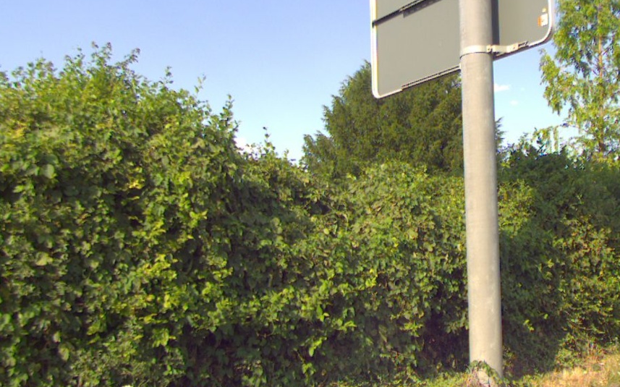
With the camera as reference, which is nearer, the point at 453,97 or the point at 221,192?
the point at 221,192

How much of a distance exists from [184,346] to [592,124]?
14611 millimetres

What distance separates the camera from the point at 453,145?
1803cm

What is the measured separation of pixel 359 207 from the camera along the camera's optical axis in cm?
713

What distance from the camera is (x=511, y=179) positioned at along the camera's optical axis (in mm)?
8439

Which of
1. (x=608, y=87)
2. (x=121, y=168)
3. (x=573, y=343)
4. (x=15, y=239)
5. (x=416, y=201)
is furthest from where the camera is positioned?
(x=608, y=87)

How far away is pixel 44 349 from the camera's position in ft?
15.6

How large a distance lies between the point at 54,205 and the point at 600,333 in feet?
21.3

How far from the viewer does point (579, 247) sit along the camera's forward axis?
27.2 feet

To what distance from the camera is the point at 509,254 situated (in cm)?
736

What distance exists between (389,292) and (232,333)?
156cm

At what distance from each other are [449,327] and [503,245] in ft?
3.53

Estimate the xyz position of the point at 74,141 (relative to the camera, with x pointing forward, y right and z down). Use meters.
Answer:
(4.99, -1.57, -0.33)

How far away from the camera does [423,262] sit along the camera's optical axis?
6.52m

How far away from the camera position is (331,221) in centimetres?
694

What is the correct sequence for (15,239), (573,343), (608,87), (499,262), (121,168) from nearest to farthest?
(15,239)
(121,168)
(499,262)
(573,343)
(608,87)

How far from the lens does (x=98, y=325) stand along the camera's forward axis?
188 inches

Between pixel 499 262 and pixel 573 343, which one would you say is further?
pixel 573 343

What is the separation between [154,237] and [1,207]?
40.9 inches

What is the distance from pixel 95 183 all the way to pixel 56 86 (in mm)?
1406

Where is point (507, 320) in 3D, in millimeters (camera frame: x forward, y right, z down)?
(7503, 2122, 1309)

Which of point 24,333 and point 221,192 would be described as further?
point 221,192

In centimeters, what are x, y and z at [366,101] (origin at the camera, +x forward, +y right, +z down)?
(1924, 153, -234)
